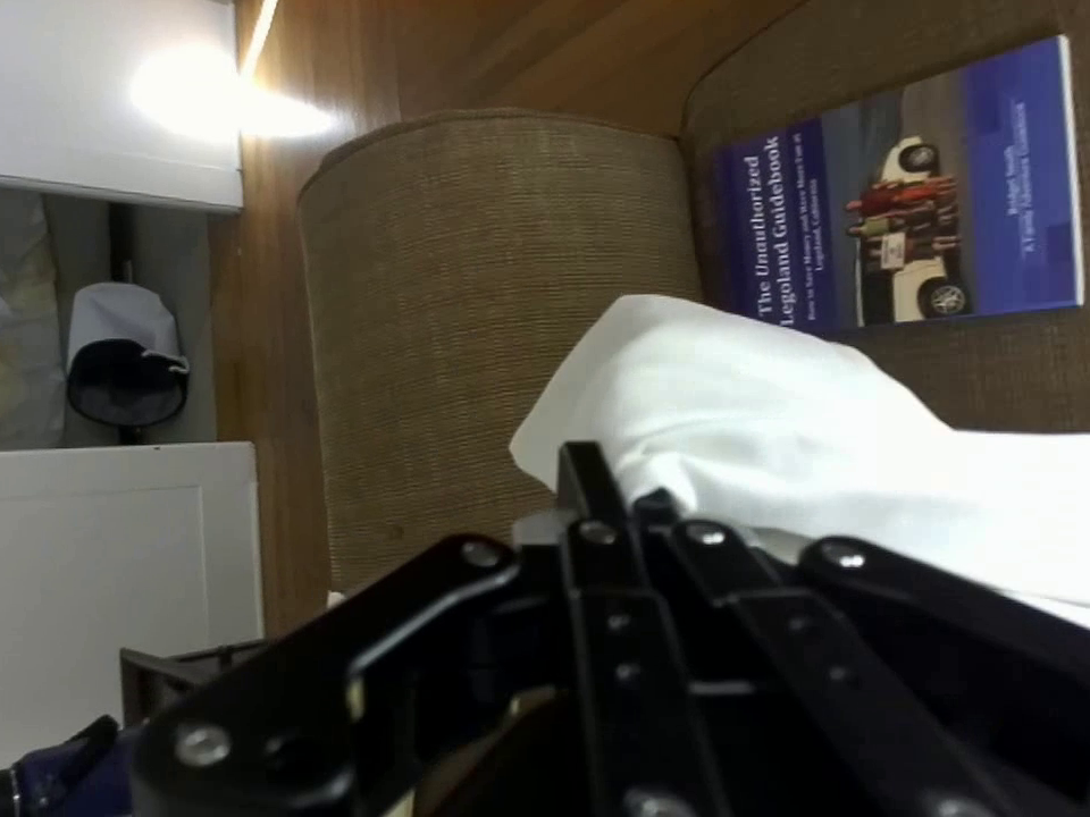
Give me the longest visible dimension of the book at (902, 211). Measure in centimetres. Around 23.8 centimeters.
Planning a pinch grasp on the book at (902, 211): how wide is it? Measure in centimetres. Around 15.6 centimeters.
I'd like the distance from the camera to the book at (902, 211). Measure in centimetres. Around 56.2 centimeters.
